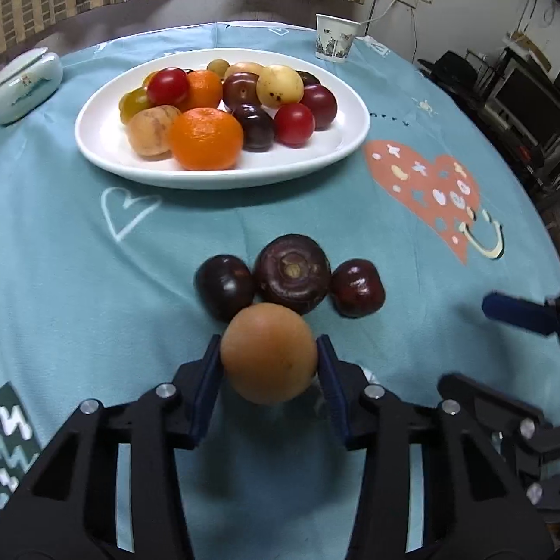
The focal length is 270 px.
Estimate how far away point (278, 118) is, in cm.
17.0
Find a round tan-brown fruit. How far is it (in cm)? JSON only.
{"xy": [269, 353], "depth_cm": 9.8}
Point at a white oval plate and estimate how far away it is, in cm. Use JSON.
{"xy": [96, 129], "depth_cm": 16.1}
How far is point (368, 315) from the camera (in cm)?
14.6
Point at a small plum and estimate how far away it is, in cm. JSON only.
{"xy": [223, 286], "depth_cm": 12.0}
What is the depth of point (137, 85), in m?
0.201
